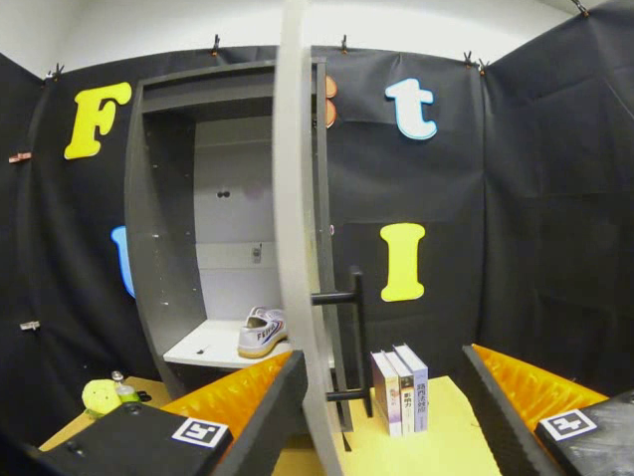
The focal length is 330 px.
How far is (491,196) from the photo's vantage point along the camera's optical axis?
3.479 ft

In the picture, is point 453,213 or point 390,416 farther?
point 453,213

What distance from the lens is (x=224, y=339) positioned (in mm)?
700

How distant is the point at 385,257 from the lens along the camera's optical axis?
105.6cm

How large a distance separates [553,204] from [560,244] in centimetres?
14.4

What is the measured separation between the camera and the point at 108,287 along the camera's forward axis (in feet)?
2.972

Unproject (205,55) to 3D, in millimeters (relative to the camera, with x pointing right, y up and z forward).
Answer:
(-411, 672, 885)

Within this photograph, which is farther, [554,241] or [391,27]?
[391,27]

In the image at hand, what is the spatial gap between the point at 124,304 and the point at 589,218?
1.418 metres

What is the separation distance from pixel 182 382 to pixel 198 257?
378 mm

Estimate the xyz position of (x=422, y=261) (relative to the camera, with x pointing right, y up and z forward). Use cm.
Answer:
(35.6, -9.5, 106.9)

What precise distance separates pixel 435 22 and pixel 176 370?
163.5cm

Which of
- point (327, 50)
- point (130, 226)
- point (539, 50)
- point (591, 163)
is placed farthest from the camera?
point (327, 50)

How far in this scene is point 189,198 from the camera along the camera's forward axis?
0.809 m

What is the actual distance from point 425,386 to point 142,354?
2.898 ft

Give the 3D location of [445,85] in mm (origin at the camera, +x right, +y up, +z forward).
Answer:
(462, 663, 1032)

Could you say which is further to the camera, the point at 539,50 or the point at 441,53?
the point at 441,53

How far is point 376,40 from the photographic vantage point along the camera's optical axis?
3.350 feet

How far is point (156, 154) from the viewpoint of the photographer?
0.626 meters

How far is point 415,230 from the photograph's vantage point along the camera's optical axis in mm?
1058

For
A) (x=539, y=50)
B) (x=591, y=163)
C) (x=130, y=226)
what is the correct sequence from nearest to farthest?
(x=130, y=226)
(x=591, y=163)
(x=539, y=50)

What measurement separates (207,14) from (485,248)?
1.481m

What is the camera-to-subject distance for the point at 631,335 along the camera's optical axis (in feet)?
1.611
